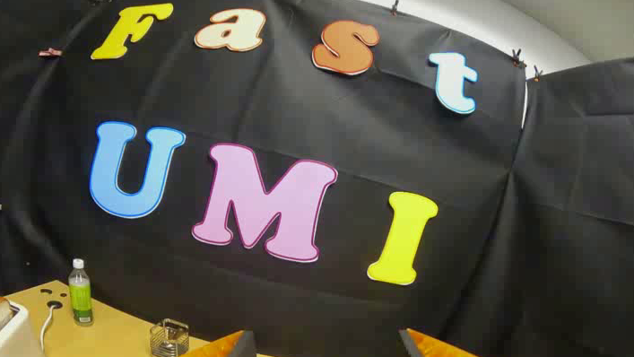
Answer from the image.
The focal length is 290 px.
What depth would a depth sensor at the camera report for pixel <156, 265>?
~0.731 metres
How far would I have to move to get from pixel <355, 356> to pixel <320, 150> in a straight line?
~0.726 metres
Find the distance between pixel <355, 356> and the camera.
~0.741 metres
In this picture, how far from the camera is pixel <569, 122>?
~0.725 metres
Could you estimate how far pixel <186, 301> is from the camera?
~0.722 metres
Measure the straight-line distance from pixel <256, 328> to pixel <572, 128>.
~1.269 metres
